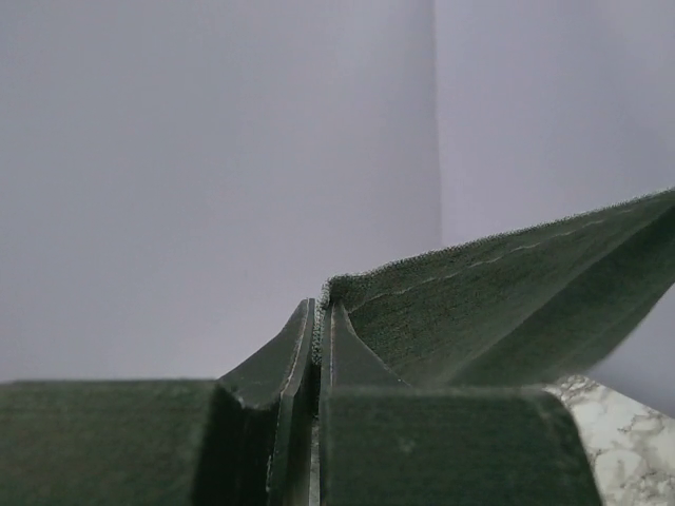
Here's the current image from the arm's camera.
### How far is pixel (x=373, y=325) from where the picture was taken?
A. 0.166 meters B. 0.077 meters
A.

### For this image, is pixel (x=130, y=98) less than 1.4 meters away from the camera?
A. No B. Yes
B.

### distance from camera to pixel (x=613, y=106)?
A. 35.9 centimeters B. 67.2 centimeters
B.

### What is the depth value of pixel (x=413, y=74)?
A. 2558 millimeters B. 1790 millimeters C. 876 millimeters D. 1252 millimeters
C.

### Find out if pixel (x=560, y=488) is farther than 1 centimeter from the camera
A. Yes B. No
A.

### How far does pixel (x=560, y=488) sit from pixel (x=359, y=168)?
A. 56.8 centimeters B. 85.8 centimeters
B.

